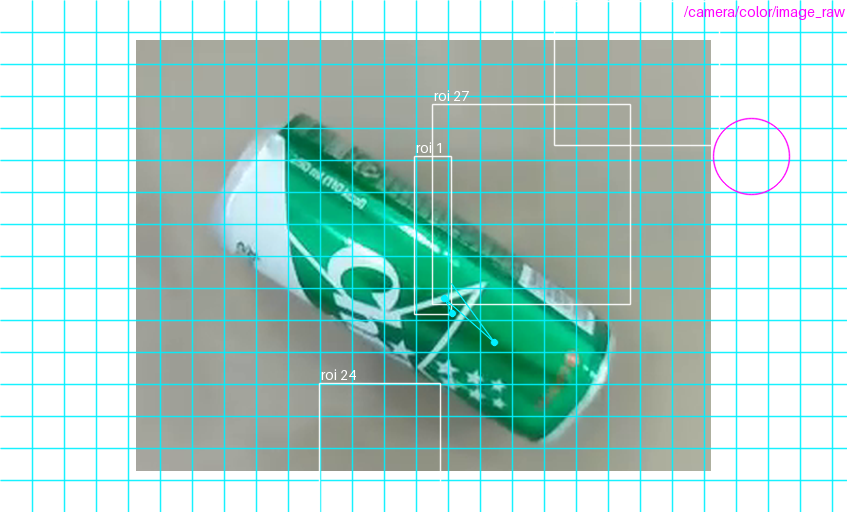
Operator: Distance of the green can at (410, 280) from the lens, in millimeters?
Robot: The depth is 206 mm.
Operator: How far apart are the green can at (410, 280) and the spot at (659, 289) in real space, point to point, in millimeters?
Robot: 124 mm
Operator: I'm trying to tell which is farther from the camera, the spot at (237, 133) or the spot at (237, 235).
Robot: The spot at (237, 133) is the farther one.
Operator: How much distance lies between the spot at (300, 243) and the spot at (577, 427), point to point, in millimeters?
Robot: About 146 mm.
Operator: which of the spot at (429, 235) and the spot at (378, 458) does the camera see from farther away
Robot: Probably the spot at (378, 458).
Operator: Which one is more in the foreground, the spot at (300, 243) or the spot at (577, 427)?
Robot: The spot at (300, 243) sits closer.
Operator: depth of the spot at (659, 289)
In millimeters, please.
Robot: The camera is 273 mm from the spot at (659, 289).
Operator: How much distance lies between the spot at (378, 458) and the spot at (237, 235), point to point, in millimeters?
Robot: They're about 116 mm apart.
